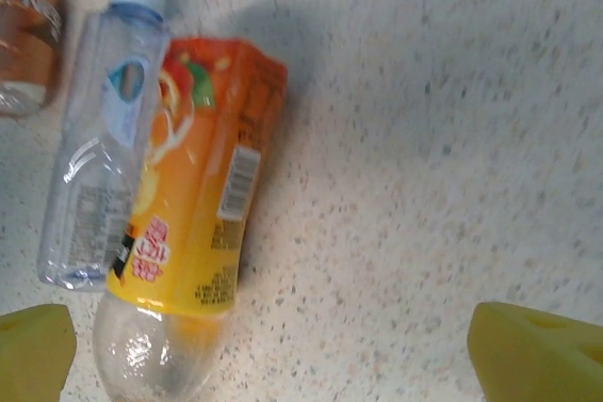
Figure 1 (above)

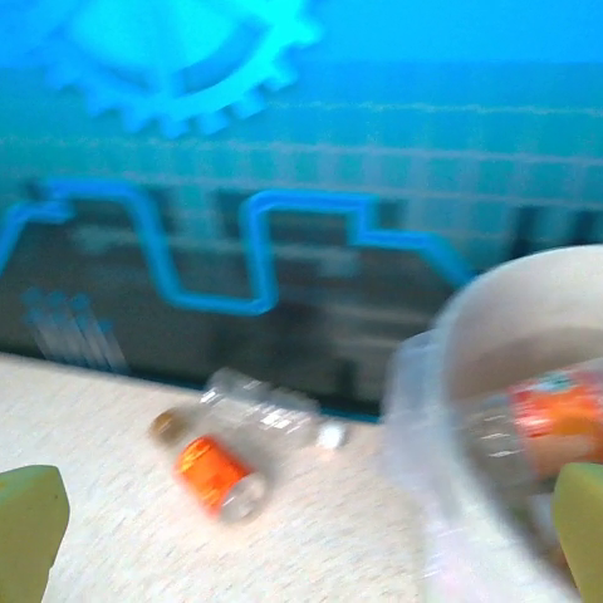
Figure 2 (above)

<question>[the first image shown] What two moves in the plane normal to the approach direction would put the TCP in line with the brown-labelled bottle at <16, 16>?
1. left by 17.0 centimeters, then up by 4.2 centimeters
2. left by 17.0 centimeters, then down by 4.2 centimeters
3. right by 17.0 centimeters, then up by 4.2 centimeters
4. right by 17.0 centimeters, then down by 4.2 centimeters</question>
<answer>1.</answer>
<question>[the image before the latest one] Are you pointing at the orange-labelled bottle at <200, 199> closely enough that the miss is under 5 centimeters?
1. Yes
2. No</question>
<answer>1.</answer>
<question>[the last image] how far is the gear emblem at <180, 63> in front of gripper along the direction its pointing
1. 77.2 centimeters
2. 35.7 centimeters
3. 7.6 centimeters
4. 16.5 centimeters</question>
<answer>2.</answer>
